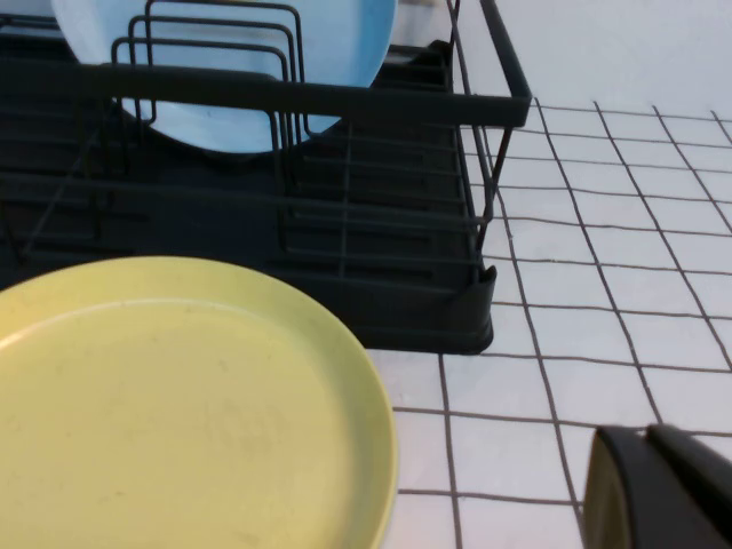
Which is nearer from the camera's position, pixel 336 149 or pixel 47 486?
pixel 47 486

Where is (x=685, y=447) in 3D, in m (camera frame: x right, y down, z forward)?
(0.048, 0.024, 0.102)

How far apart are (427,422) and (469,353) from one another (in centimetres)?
5.0

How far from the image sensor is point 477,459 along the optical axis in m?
0.31

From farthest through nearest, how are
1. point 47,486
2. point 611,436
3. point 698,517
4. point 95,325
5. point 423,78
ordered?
point 423,78 > point 95,325 > point 47,486 > point 611,436 > point 698,517

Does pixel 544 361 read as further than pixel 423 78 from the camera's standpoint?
No

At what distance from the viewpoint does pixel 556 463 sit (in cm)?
30.9

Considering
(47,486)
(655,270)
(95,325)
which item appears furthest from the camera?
(655,270)

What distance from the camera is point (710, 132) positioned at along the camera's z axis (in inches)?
21.51

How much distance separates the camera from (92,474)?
266 mm

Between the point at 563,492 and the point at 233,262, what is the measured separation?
190 mm

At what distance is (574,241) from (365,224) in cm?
13.6

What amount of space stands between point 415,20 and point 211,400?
0.36 m

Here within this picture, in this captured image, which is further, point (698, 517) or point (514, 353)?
point (514, 353)

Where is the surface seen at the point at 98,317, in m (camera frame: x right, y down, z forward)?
(-0.118, 0.016, 0.318)

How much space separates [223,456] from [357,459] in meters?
0.05

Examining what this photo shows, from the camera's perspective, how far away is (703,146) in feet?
1.74

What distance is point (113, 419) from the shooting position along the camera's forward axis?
0.933 ft

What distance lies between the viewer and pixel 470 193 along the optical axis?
0.43 meters

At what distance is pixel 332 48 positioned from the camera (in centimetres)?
44.1

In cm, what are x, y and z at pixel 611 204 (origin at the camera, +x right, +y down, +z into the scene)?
(16.9, -5.2, 46.3)

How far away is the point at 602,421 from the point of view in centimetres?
33.0

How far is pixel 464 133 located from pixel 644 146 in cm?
14.0
